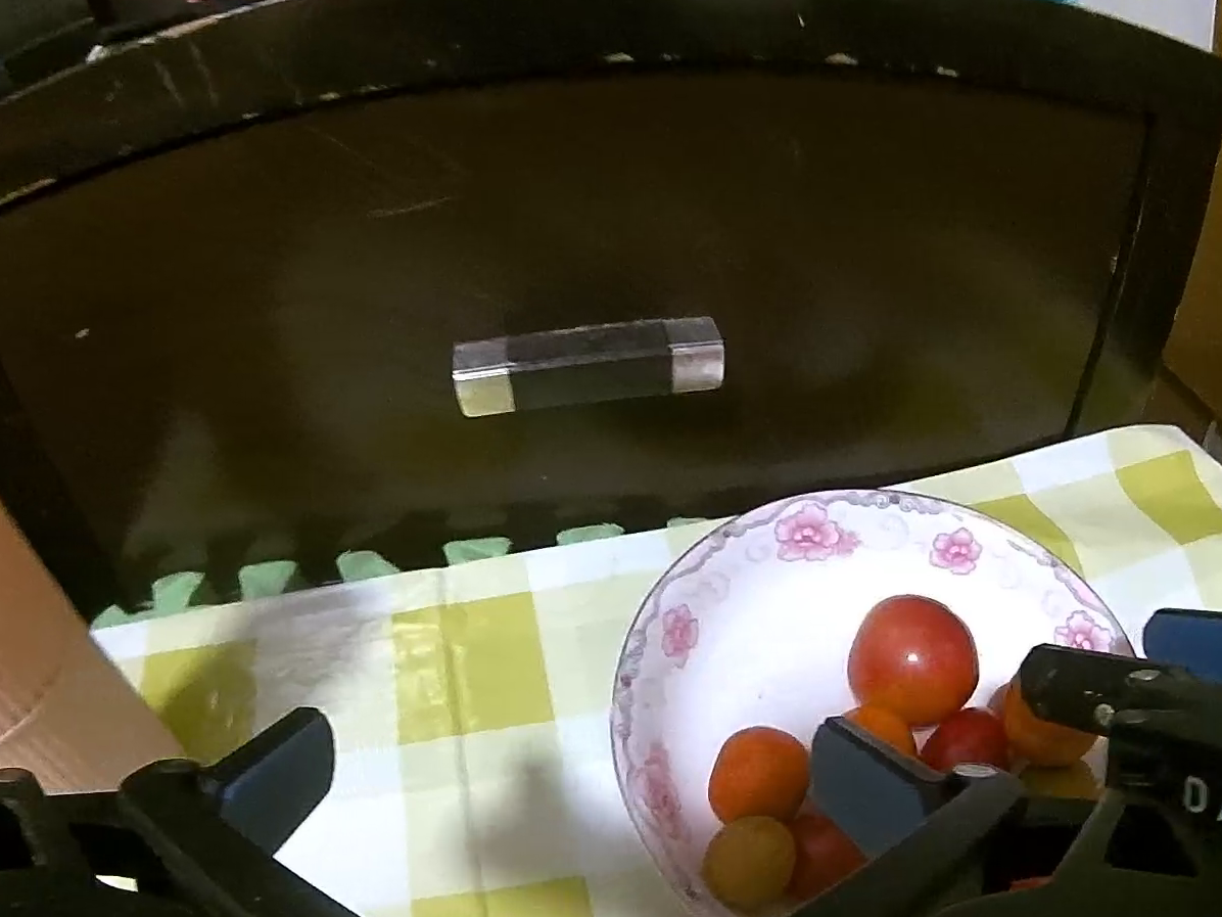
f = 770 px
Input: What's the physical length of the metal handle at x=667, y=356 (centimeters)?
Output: 8.9 centimeters
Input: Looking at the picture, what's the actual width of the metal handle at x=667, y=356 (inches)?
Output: 1.0 inches
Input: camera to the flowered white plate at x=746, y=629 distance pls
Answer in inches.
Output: 10.3 inches
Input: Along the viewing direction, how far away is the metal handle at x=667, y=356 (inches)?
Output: 9.6 inches
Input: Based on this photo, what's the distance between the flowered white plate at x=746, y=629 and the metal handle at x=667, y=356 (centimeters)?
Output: 9.7 centimeters
